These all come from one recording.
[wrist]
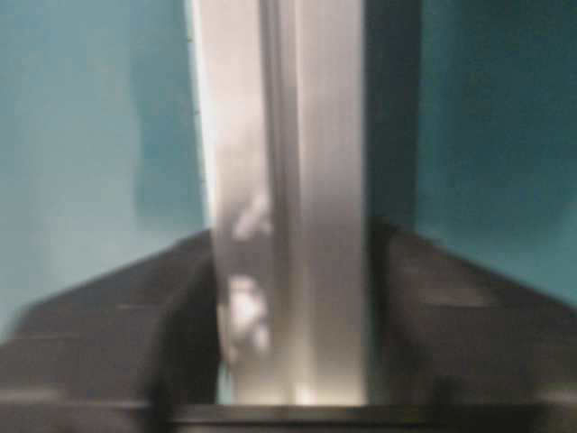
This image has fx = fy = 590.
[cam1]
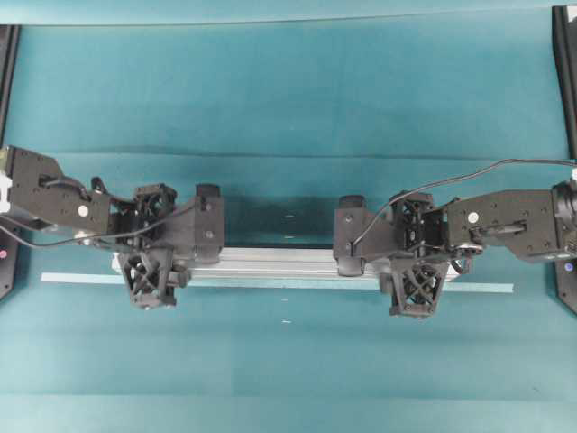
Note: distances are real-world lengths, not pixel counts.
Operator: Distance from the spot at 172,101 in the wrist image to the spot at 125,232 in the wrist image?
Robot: 41 millimeters
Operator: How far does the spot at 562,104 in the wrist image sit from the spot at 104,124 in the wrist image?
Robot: 124 millimeters
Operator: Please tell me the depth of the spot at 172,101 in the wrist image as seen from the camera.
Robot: 156 millimeters
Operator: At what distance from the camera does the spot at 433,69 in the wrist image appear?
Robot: 155 millimeters
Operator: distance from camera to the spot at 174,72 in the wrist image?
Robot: 154 millimeters
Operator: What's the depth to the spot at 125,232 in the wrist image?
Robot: 169 millimeters
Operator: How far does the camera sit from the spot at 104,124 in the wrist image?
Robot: 158 millimeters
